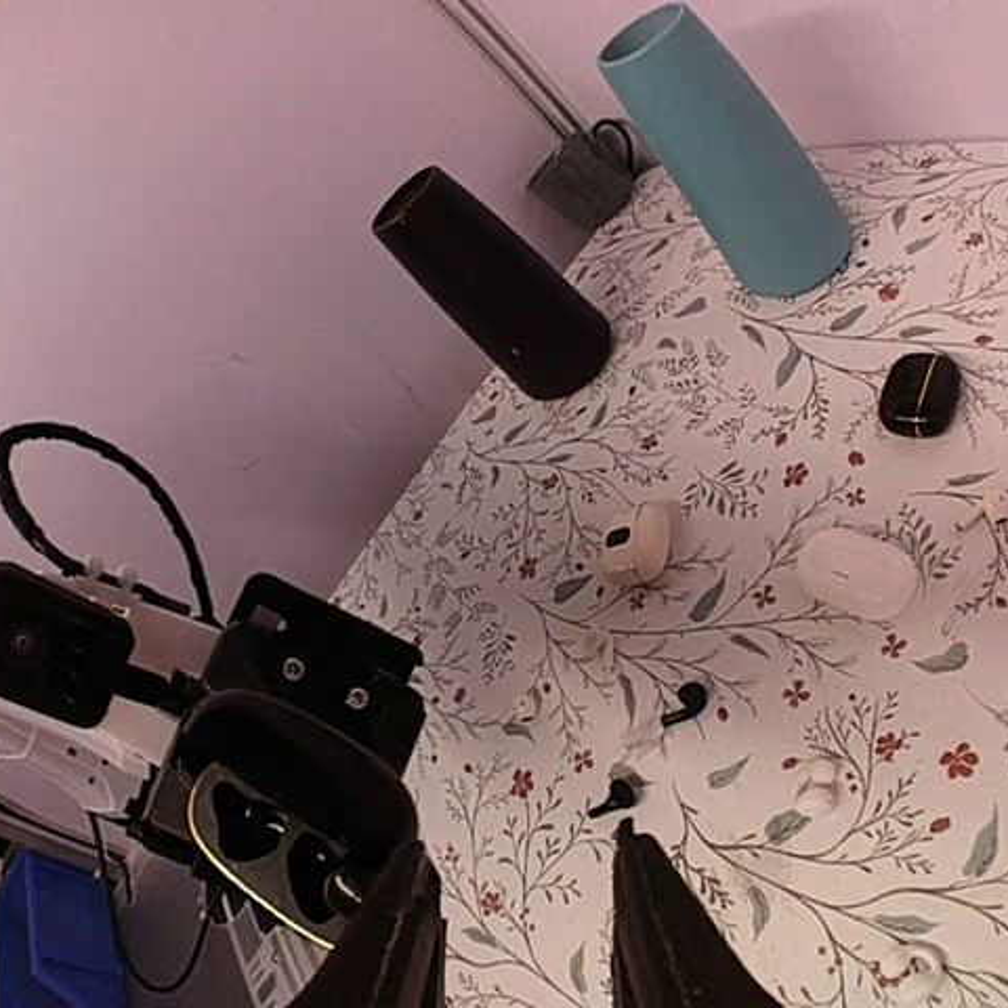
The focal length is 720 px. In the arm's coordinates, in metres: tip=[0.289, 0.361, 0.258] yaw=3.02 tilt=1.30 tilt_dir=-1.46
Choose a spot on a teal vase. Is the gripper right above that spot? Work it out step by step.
Teal vase: pixel (771, 215)
Going straight down, the gripper lands at: (904, 939)
Offset right in the image ≈ 0.085 m (measured parallel to the ground, though from here the point appears left of the landing spot)
Offset up in the image ≈ 0.405 m
Image right, in the arm's axes = (cos(yaw), sin(yaw)) = (cos(3.02), sin(3.02)) = (-0.993, 0.121)
Image up, in the arm's axes = (-sin(yaw), cos(yaw)) = (-0.121, -0.993)
Move = offset right × image right + offset up × image up = 0.085 × (-0.993, 0.121) + 0.405 × (-0.121, -0.993) = (-0.133, -0.392) m
New position = tip + move = (0.289, 0.361) + (-0.133, -0.392) = (0.156, -0.031) m
Length of the move = √((-0.133)² + (-0.392)²) = 0.414 m
Lined up (within 0.02 m)? 0.414 ≥ 0.02, so no
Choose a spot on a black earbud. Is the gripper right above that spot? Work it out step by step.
Black earbud: pixel (691, 694)
Going straight down, the gripper lands at: (904, 939)
Offset right in the image ≈ -0.077 m
Offset up in the image ≈ 0.153 m
Image right, in the arm's axes = (cos(yaw), sin(yaw)) = (cos(3.02), sin(3.02)) = (-0.993, 0.121)
Image up, in the arm's axes = (-sin(yaw), cos(yaw)) = (-0.121, -0.993)
Move = offset right × image right + offset up × image up = -0.077 × (-0.993, 0.121) + 0.153 × (-0.121, -0.993) = (0.058, -0.161) m
New position = tip + move = (0.289, 0.361) + (0.058, -0.161) = (0.347, 0.200) m
Length of the move = √(0.058² + (-0.161)²) = 0.171 m
Lined up (within 0.02 m)? 0.171 ≥ 0.02, so no
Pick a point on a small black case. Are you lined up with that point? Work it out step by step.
Small black case: pixel (920, 393)
Going straight down, the gripper lands at: (904, 939)
Offset right in the image ≈ 0.102 m
Offset up in the image ≈ 0.250 m
Image right, in the arm's axes = (cos(yaw), sin(yaw)) = (cos(3.02), sin(3.02)) = (-0.993, 0.121)
Image up, in the arm's axes = (-sin(yaw), cos(yaw)) = (-0.121, -0.993)
Move = offset right × image right + offset up × image up = 0.102 × (-0.993, 0.121) + 0.250 × (-0.121, -0.993) = (-0.132, -0.236) m
New position = tip + move = (0.289, 0.361) + (-0.132, -0.236) = (0.157, 0.125) m
Length of the move = √((-0.132)² + (-0.236)²) = 0.270 m
Lined up (within 0.02 m)? 0.270 ≥ 0.02, so no
